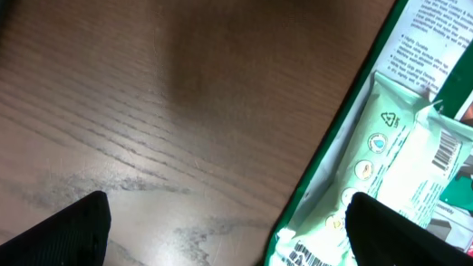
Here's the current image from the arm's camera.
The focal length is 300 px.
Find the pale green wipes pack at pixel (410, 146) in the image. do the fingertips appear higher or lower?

Lower.

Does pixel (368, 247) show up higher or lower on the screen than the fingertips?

Lower.

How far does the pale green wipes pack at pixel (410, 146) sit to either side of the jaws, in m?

Right 0.117 meters.

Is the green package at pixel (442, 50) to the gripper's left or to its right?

Right.

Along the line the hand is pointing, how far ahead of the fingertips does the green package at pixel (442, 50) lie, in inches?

4.9 inches.

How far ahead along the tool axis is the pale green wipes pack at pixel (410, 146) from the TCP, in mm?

84 millimeters.

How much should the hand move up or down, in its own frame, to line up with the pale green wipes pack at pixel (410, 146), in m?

Down 0.033 meters.

